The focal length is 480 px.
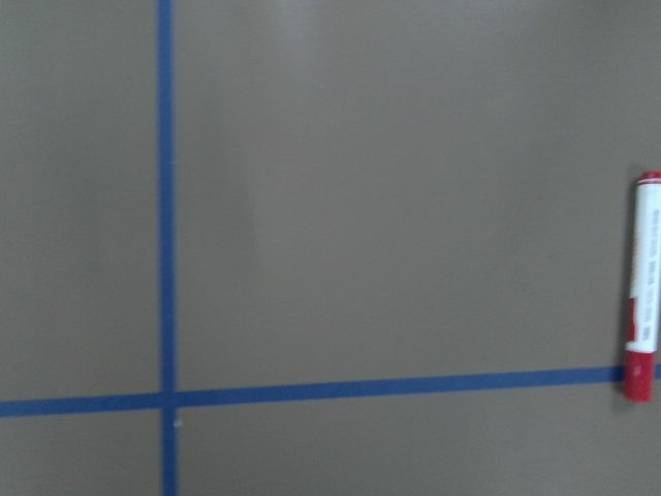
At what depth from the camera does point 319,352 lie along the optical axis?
12.02 inches

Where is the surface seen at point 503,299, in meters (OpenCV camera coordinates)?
(0.111, 0.032, 0.309)

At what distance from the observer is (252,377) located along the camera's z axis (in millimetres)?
304

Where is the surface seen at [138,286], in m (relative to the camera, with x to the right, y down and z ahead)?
(-0.122, 0.023, 0.304)

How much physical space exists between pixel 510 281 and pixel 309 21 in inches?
8.44

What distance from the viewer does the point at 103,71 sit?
30.9 centimetres

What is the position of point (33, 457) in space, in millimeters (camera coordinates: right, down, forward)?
(-186, 130, 299)

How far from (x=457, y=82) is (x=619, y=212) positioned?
136 mm

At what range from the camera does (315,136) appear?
31.1 cm

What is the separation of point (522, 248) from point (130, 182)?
0.255m

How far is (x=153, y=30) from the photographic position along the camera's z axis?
31.1cm

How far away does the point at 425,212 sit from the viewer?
310mm

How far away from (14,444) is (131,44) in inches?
10.43

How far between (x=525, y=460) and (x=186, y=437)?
8.47 inches

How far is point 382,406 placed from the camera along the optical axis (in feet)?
1.000

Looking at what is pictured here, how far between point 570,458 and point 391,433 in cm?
11.6

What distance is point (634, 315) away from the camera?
0.310m

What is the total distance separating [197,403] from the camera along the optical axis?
0.302 m
